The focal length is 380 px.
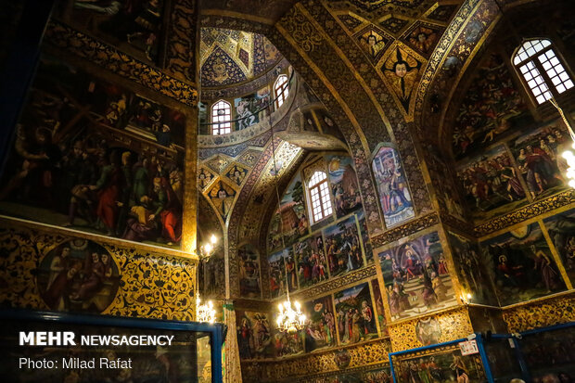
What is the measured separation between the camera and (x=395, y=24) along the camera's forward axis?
10477 mm

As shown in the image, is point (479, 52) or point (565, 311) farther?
point (479, 52)

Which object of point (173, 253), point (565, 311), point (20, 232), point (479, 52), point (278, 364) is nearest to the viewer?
point (20, 232)

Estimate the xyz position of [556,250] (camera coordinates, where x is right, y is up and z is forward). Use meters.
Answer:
(6.46, -1.42, 9.07)

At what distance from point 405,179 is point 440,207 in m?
1.21

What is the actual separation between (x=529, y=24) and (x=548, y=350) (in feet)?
28.0

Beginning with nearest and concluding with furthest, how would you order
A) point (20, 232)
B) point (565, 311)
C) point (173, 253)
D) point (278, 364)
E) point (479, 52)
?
1. point (20, 232)
2. point (173, 253)
3. point (565, 311)
4. point (479, 52)
5. point (278, 364)

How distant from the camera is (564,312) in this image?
28.1 ft

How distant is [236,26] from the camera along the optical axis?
32.0 feet

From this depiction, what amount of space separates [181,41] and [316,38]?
5688 mm

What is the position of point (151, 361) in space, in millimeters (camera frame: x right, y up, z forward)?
(-1056, -1318, 2938)

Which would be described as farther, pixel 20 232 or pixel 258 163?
pixel 258 163

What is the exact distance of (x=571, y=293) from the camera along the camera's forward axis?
28.1ft

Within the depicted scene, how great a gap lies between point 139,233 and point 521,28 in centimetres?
1163

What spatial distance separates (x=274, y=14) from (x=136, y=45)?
5759 millimetres

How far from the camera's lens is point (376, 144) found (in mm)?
11242

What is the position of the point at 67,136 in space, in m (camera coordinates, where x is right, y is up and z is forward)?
(-2.39, 0.59, 4.11)

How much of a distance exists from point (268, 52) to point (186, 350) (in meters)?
14.5

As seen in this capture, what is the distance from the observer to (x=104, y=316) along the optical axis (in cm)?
282

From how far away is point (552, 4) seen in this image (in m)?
10.2

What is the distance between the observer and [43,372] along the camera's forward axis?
2547 mm

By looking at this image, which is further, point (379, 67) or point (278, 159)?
point (278, 159)

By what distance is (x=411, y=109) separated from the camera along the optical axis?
10.8 meters
